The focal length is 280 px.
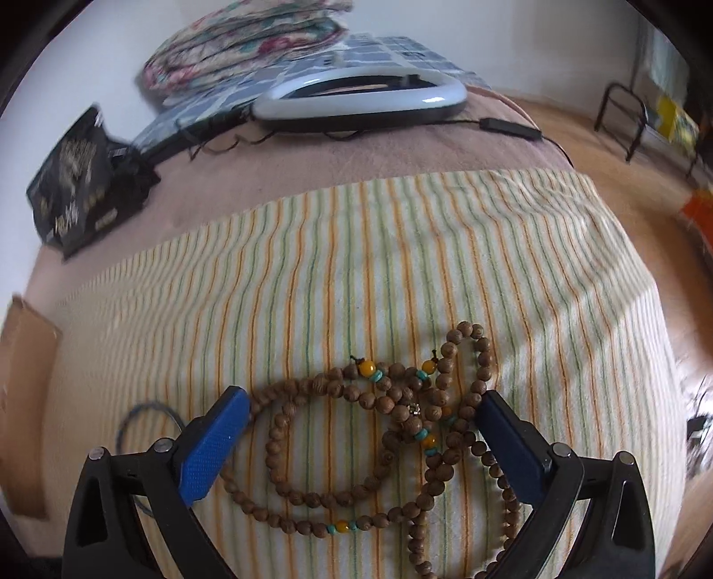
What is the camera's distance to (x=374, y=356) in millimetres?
115

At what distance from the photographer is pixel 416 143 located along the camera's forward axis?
0.196 meters

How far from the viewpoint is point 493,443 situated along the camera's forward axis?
0.082 meters

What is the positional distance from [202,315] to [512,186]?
0.214m

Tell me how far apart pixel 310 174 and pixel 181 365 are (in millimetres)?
161

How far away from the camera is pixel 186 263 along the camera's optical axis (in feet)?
0.524

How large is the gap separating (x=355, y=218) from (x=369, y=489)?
0.138m

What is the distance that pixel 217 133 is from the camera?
0.275 metres

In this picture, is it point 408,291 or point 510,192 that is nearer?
point 408,291

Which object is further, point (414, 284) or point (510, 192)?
point (510, 192)

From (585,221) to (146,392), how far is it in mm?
303

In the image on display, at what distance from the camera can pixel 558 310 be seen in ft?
0.362

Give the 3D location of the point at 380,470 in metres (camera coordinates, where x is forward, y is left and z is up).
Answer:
(0.093, -0.009, -0.063)

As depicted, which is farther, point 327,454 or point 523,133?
point 523,133

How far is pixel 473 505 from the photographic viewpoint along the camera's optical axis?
8.2 centimetres

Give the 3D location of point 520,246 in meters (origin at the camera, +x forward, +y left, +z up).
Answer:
(0.131, -0.090, 0.034)

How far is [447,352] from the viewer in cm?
11.0

